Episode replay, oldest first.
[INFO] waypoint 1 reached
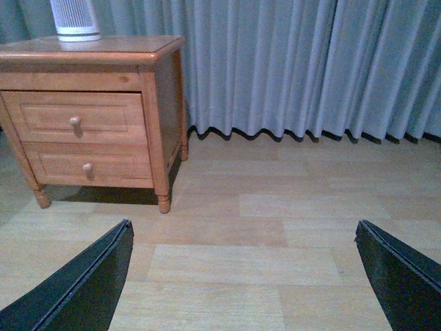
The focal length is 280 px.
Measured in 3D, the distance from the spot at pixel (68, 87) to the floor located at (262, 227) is 67.0 cm.
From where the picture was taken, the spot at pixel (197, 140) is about 139.4 cm away.
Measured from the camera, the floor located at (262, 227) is 86.8 cm away.
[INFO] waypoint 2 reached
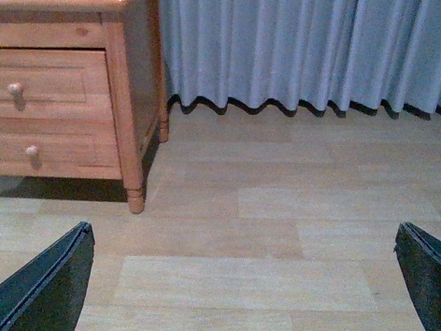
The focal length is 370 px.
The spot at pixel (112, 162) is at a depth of 79.4 cm.
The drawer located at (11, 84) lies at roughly 70.4 cm from the camera.
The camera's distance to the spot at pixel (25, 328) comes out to 7.1 cm.
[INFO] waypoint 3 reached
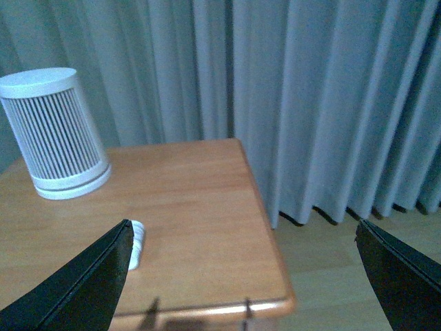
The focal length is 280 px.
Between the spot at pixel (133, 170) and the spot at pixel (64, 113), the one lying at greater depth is the spot at pixel (133, 170).
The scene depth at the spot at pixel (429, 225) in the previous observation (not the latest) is 90.0 cm.
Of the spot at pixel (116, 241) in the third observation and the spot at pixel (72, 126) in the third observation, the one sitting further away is the spot at pixel (72, 126) in the third observation.
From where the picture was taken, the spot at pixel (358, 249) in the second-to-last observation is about 83.6 cm away.
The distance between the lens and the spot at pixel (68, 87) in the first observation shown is 67.9 cm.
